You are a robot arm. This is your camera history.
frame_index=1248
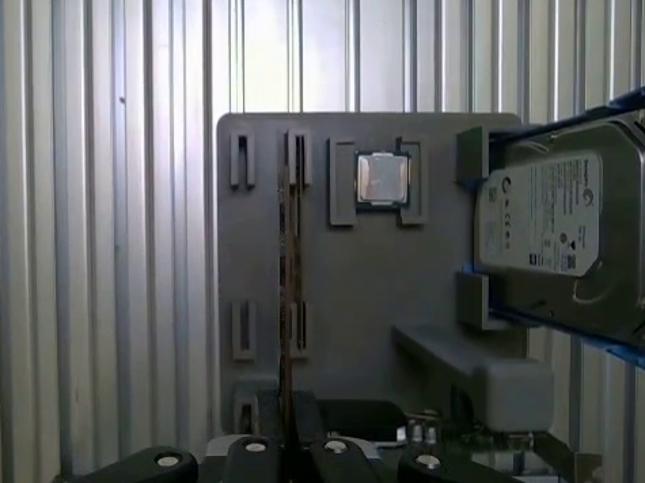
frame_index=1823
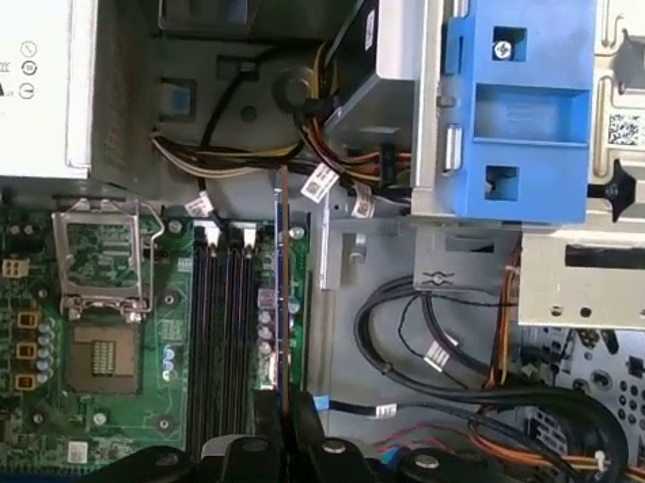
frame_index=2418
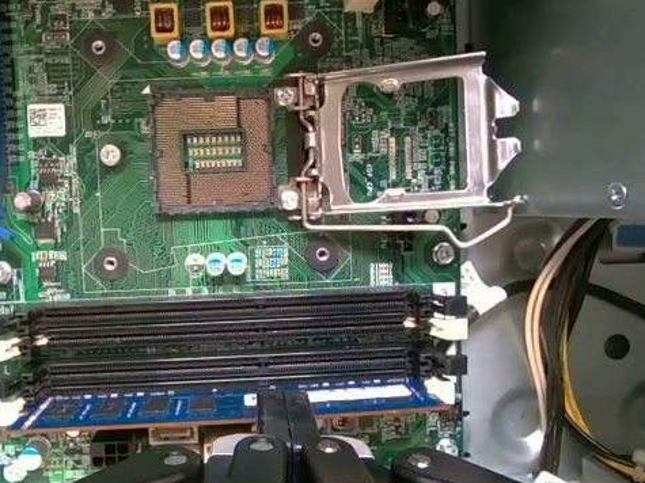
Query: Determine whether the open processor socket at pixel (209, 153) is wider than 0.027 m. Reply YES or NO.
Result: YES
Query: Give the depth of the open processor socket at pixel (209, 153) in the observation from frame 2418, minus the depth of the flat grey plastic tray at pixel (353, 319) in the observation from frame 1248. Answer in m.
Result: -0.173
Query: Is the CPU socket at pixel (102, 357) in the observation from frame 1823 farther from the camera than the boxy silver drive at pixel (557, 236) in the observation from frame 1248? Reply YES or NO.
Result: YES
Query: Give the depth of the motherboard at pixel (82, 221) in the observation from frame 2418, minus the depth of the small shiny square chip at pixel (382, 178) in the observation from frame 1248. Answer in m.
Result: -0.156
